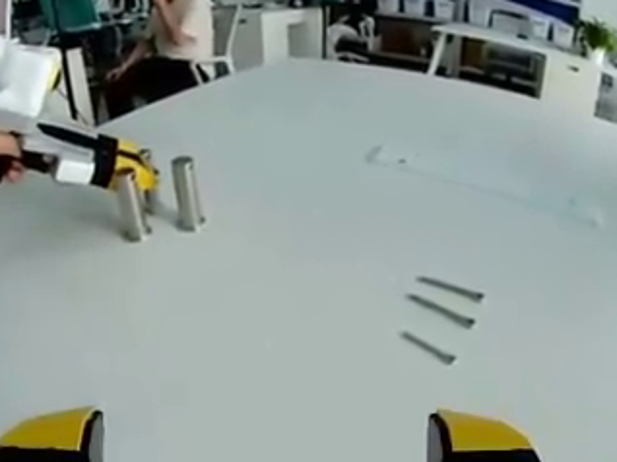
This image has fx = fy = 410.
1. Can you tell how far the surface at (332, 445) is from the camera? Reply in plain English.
Looking through the camera, the surface at (332, 445) is about 7.6 inches away.
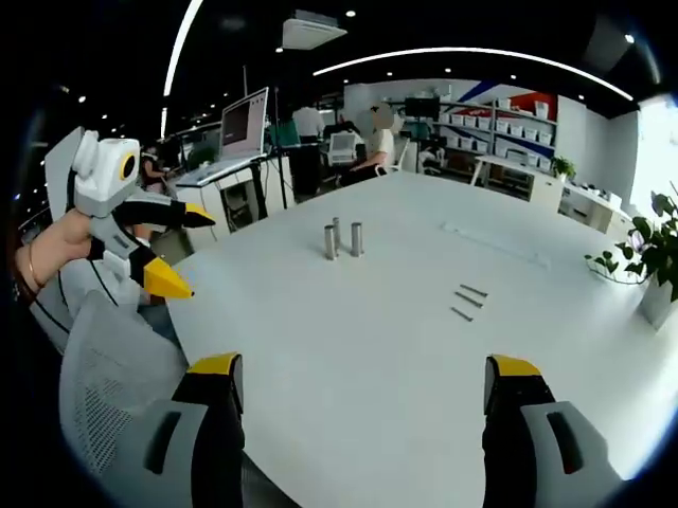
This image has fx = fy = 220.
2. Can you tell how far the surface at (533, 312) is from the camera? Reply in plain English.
Looking through the camera, the surface at (533, 312) is about 10.8 inches away.
